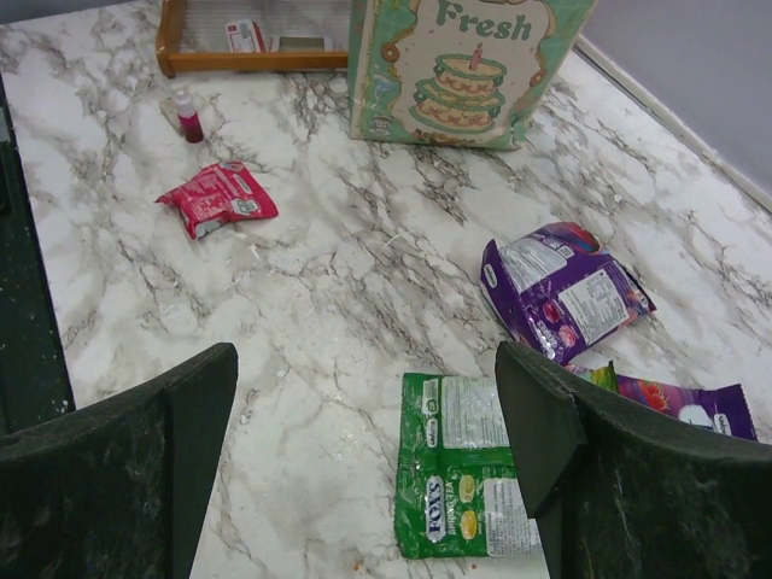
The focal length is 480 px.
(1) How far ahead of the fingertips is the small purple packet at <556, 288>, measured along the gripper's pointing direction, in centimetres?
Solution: 17.4 centimetres
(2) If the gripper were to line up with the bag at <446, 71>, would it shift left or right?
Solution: Right
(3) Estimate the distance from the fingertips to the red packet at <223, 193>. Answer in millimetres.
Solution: 369 millimetres
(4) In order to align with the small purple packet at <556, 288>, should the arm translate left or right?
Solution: Right
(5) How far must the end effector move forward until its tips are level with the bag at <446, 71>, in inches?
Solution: 14.1 inches
